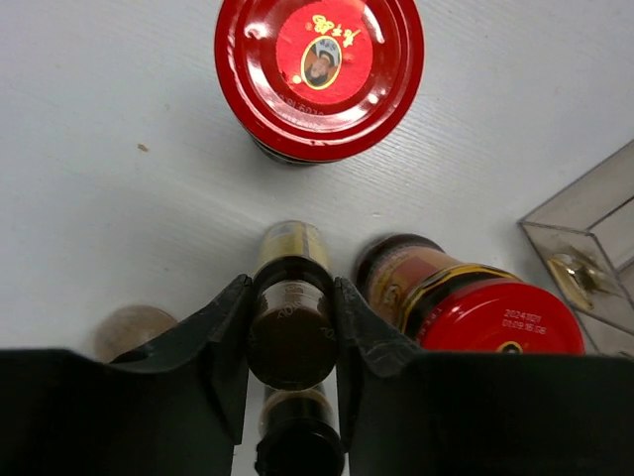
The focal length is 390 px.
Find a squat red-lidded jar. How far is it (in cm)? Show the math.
Position in the image: (320, 76)
Endpoints: (220, 82), (419, 82)
Span in the image = 419 - 220 = 199 px
Real span ≈ 6.3 cm
Distance from the camera = focal length × real span / span in the image = 390 × 6.3 / 199 = 12.3 cm
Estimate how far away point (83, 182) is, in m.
0.245
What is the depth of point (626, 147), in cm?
27.1
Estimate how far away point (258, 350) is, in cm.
12.0
